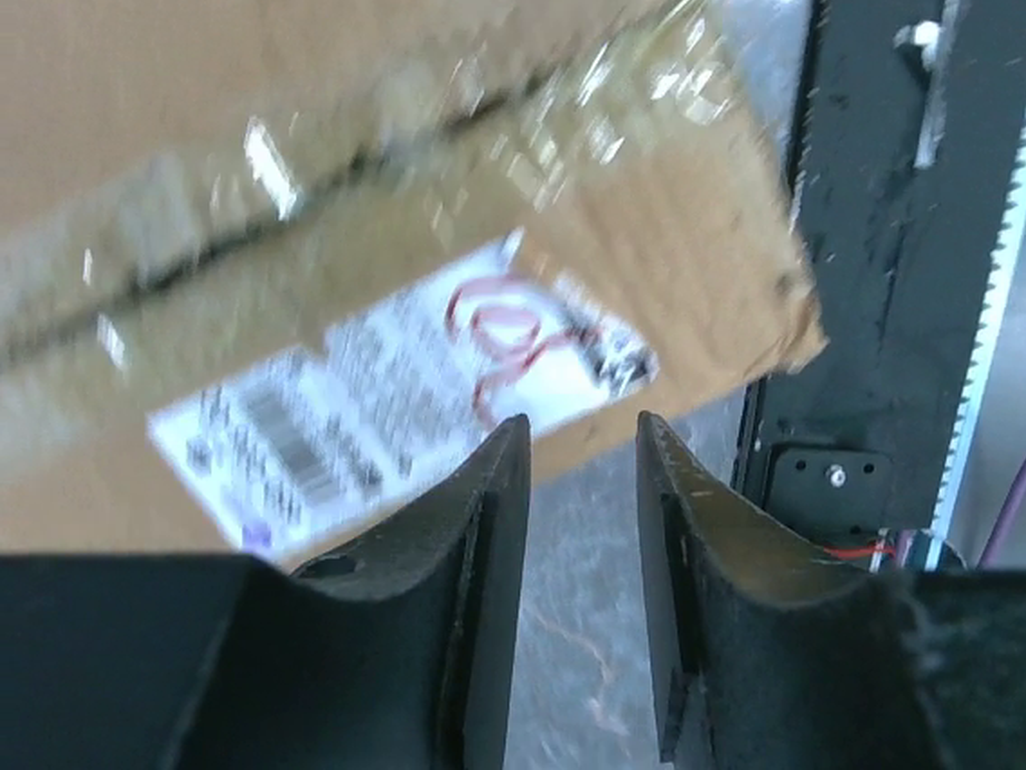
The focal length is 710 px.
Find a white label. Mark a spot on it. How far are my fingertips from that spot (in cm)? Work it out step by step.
Where the fingertips would meet: pixel (580, 428), depth: about 14.9 cm
White label: pixel (307, 443), depth: about 19.0 cm
Forward = object depth - fingertip depth = 19.0 - 14.9 = 4.1 cm
Right of the fingertips: about -7.4 cm
Down from the fingertips: about 0.9 cm
Distance = sqrt(forward^2 + right^2 + down^2) = sqrt(4.1^2 + (-7.4)^2 + 0.9^2) = 8.5 cm
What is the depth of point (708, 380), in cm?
19.0
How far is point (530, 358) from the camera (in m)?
0.187
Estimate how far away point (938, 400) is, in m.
0.399
